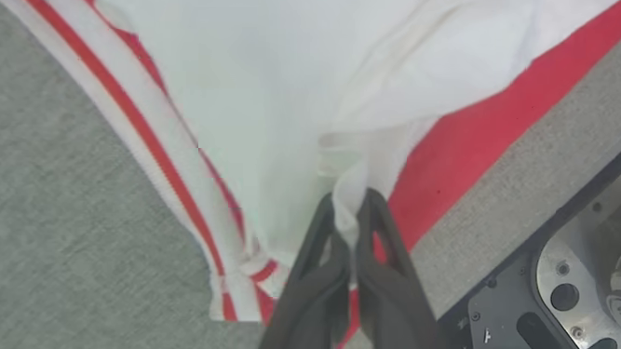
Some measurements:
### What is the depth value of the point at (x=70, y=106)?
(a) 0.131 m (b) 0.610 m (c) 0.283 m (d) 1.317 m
(a)

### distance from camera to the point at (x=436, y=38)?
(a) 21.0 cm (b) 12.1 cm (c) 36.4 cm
(b)

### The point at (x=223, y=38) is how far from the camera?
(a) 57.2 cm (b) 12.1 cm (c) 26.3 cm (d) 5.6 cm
(b)

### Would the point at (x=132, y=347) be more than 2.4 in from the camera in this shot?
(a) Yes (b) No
(a)

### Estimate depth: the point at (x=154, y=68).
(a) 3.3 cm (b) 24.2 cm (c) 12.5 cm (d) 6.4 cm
(c)

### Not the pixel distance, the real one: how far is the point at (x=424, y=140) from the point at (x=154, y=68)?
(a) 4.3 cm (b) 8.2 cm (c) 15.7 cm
(b)

